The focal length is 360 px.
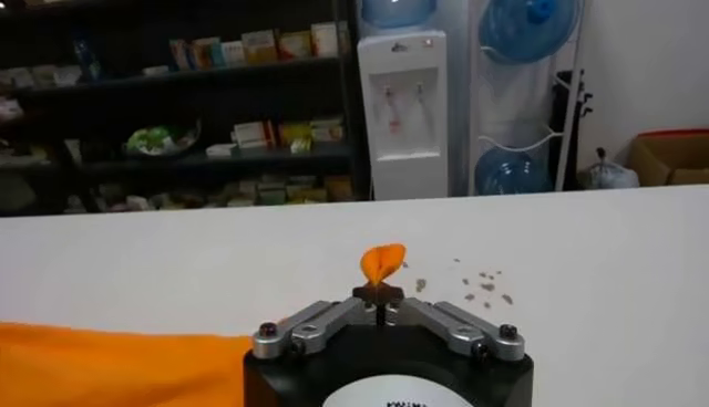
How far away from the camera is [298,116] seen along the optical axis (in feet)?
5.796

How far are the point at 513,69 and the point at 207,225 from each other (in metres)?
1.511

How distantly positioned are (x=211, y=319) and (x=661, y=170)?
1.647 meters

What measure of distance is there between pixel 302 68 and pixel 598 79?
127.7 centimetres

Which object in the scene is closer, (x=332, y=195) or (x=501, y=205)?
(x=501, y=205)

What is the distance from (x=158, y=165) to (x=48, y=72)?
0.752m

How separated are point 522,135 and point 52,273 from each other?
1727 millimetres

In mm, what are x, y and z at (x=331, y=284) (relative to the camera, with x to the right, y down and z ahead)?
(-24, 72, 327)

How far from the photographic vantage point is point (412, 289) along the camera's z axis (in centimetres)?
30.8

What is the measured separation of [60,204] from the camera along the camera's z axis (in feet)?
7.283

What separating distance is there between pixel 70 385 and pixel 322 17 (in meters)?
1.597

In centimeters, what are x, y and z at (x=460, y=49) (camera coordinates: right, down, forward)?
(43.4, -66.5, 153.9)

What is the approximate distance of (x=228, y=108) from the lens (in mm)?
1799

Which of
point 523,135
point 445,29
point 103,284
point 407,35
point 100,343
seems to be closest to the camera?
point 100,343

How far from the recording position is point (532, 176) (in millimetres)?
1423

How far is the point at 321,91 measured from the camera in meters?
1.683

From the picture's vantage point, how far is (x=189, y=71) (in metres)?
1.506

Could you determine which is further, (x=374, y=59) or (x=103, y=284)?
(x=374, y=59)

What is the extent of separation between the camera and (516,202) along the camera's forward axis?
402mm

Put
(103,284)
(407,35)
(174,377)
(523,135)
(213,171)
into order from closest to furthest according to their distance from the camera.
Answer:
1. (174,377)
2. (103,284)
3. (407,35)
4. (523,135)
5. (213,171)

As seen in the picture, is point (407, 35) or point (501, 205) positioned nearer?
point (501, 205)

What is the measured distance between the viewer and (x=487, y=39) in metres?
1.210

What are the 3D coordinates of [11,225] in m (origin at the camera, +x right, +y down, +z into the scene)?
(-0.502, 0.029, 0.521)
